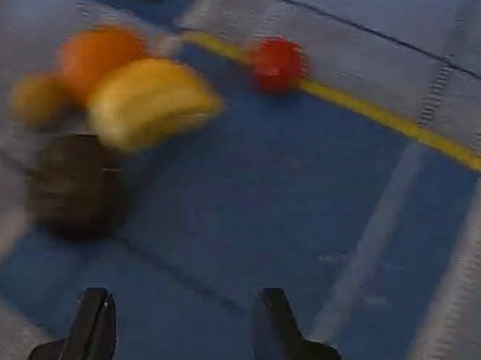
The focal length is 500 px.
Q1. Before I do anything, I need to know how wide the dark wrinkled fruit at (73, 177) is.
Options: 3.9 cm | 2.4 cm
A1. 3.9 cm

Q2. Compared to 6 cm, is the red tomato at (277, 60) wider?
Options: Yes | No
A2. No

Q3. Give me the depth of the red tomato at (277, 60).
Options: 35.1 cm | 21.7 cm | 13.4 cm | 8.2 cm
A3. 21.7 cm

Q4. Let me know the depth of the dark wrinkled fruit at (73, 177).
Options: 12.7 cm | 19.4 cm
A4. 19.4 cm

